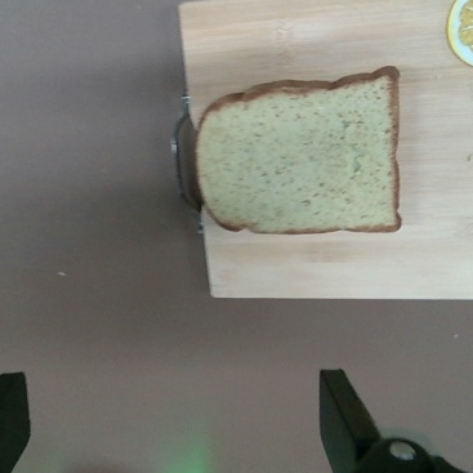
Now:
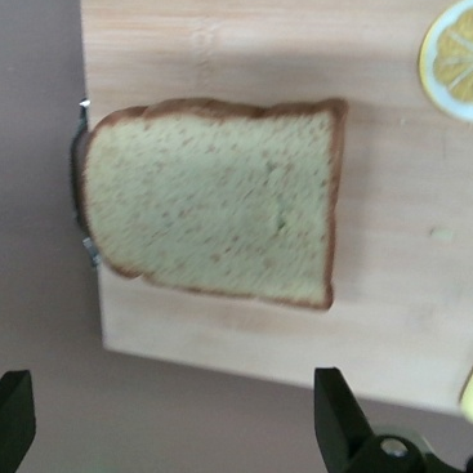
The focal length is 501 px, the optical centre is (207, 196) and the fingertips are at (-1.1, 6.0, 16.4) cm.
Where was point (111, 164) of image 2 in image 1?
[218, 140]
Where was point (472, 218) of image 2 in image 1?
out of view
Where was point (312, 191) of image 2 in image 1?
[379, 138]
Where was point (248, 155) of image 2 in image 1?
[327, 117]
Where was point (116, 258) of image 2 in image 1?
[225, 216]
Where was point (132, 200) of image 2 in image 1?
[236, 167]
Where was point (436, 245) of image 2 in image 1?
out of view
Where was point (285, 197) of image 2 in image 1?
[358, 146]
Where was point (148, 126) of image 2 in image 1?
[247, 107]
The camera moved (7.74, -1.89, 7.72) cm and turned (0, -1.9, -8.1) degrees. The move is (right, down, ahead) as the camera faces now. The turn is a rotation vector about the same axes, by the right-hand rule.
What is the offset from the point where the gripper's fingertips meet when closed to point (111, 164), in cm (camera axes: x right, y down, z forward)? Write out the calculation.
Match in image 1: (218, 140)
Lens distortion: small
With the camera's turn undone = (218, 140) rotated by (0, 1.9, 8.1) degrees = (242, 143)
Parallax in x = 242 − 111 = 131 px
Pixels from centre = 242 − 207 = 35 px
Depth = (focal length × move right − pixels from centre × move ahead) / parallax = (501 × 7.74 − 35 × 7.72) / 131 = (3877.74 − 270.2) / 131 = 3607.54 / 131 = 27.5 cm
Right of the camera = (x − centre x) × depth / focal length = (111 − 207) × 27.5 / 501 = -5.3 cm
Down from the camera = (y − centre y) × depth / focal length = (164 − 196) × 27.5 / 501 = -1.8 cm
Offset = (right, down, depth) − fingertips = (-5.3, -1.8, 27.5) − (-1.1, 6.0, 16.4) = (-4.2, -7.8, 11.1) cm
Would the fingertips close on that exact spot? no
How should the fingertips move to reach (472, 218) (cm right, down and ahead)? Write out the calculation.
Match in image 1: out of view, so can't triangulate
Depth ≈ 25.5 cm
Right of the camera = (x − centre x) × depth / focal length = (472 − 207) × 25.5 / 501 = 13.5 cm
Down from the camera = (y − centre y) × depth / focal length = (218 − 196) × 25.5 / 501 = 1.1 cm
Offset = (right, down, depth) − fingertips = (13.5, 1.1, 25.5) − (-1.1, 6.0, 16.4) = (14.6, -4.9, 9.1) cm
Would the fingertips close on that exact spot? no
